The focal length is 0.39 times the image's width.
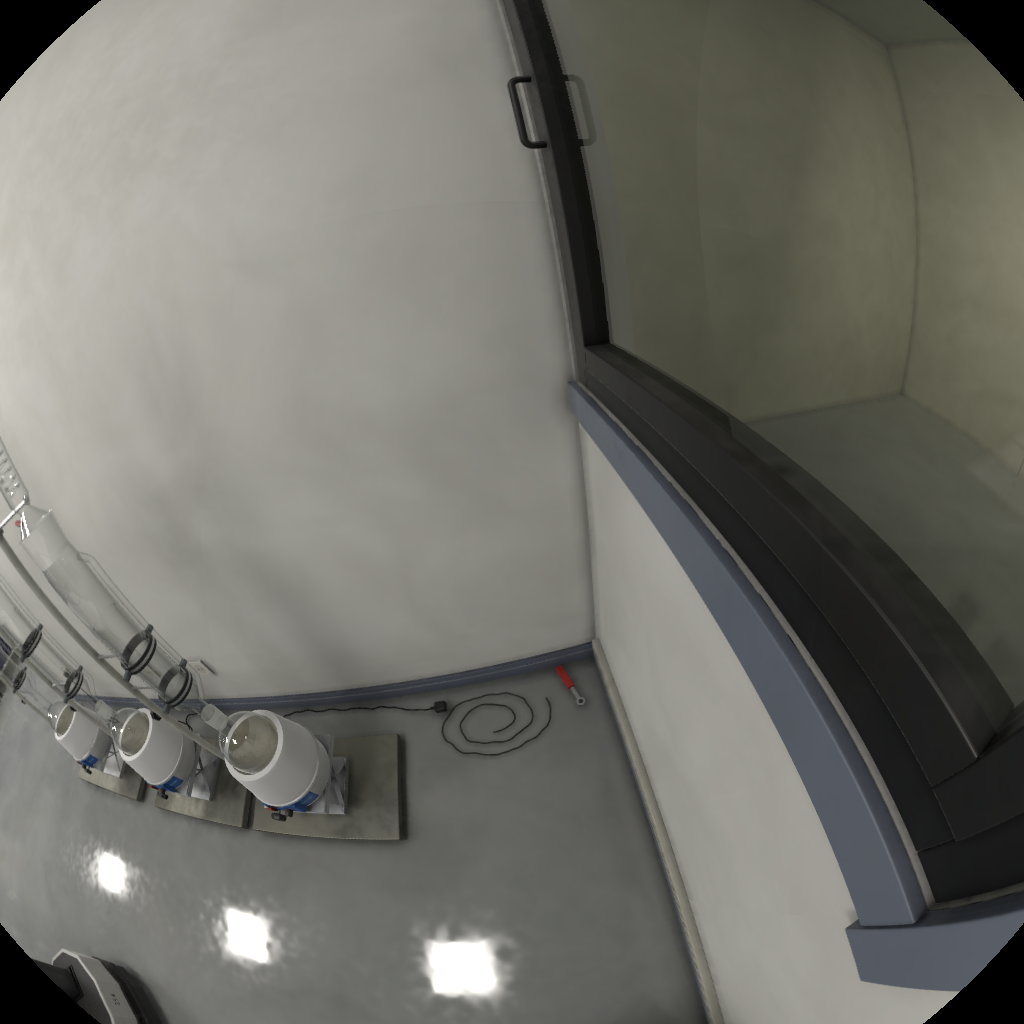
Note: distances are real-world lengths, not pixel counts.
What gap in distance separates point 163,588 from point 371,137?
1.228 m

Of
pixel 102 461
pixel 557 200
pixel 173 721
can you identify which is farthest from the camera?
pixel 173 721

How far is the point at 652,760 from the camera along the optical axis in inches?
27.84

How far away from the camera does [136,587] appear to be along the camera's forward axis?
2.669 feet

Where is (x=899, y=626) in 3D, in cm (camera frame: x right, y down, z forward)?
(19.7, 5.8, 12.6)

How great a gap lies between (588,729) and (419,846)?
60.8 centimetres

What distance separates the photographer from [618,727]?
1012 millimetres

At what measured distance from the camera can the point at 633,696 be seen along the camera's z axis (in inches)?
31.52

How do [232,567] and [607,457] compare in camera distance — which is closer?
[607,457]

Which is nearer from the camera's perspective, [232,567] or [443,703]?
[232,567]

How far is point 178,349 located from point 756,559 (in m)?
0.937

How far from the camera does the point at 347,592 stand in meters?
0.930

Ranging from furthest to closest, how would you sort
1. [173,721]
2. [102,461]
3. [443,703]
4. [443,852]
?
[443,703] > [443,852] > [173,721] > [102,461]

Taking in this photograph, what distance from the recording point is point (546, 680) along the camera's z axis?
3.937 ft

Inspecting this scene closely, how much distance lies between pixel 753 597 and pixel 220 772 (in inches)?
66.57

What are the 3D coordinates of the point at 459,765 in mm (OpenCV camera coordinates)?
(-156, 755, 1006)

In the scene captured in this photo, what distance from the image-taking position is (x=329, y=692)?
1186mm

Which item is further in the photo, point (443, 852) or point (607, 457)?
point (443, 852)

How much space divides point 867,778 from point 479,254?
2.523 ft

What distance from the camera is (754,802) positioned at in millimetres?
280

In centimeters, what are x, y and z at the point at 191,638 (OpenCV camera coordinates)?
(-106.4, 42.0, 96.4)

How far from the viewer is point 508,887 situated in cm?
68.8

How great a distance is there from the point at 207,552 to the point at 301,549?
0.282 metres
